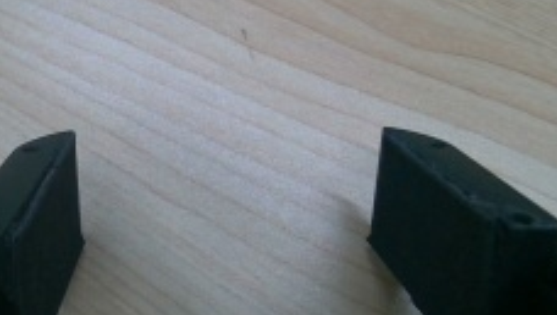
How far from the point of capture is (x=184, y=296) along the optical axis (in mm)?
101

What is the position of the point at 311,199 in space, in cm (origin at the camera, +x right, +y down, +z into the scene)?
(0.6, 0.9, 11.5)

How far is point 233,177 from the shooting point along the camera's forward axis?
114mm

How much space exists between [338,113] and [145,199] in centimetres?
4.8

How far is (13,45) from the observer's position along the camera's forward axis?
0.12 m

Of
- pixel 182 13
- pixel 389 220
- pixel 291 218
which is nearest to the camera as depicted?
pixel 389 220

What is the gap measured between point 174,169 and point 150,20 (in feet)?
0.14

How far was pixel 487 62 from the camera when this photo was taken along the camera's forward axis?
14.0 centimetres

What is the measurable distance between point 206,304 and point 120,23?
0.07 metres

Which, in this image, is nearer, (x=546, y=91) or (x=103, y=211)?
(x=103, y=211)

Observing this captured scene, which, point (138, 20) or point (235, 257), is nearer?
point (235, 257)

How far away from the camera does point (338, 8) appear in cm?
14.2

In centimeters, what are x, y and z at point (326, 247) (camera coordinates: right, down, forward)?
(0.9, 1.8, 11.0)

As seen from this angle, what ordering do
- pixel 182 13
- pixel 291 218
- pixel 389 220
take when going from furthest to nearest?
pixel 182 13 > pixel 291 218 > pixel 389 220

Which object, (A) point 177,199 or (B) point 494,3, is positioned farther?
(B) point 494,3

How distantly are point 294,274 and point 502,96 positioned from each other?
6.8 cm

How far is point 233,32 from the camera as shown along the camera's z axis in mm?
133

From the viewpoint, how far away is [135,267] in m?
0.10

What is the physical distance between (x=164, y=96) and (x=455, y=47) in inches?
2.90

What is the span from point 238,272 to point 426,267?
0.121 ft

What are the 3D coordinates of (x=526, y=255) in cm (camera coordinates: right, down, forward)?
(2.9, 1.2, 7.0)

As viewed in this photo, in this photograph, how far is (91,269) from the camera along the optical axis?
3.93 inches

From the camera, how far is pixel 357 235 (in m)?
0.11
